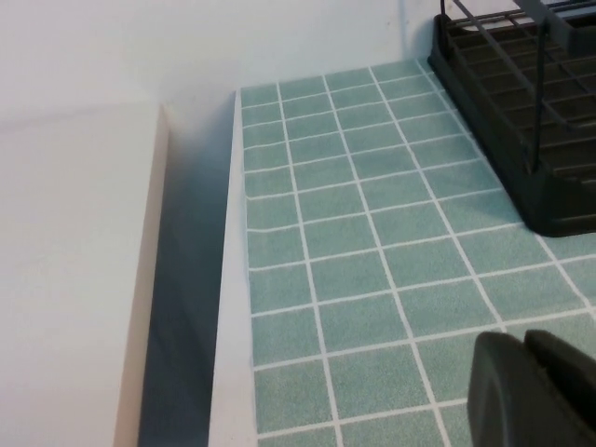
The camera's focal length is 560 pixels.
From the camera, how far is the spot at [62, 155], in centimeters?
Around 63 centimeters.
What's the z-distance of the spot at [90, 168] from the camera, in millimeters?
It's about 603 millimeters away.
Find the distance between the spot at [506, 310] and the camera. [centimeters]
It's 35 centimeters away.
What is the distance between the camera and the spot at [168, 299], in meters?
The camera is 0.90 meters from the spot at [168, 299].
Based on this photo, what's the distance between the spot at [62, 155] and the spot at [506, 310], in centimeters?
50 centimeters or so.
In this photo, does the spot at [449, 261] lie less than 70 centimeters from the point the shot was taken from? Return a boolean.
True
